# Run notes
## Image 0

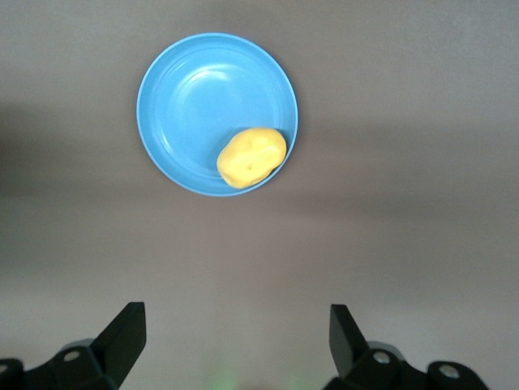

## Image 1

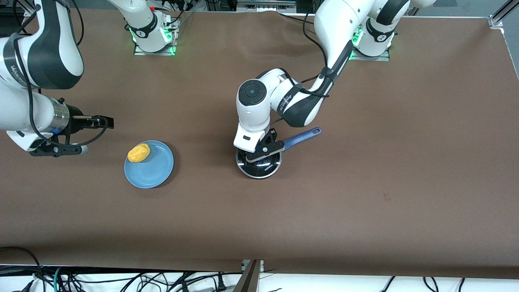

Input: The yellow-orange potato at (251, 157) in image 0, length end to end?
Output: I'd guess 9.1 cm.
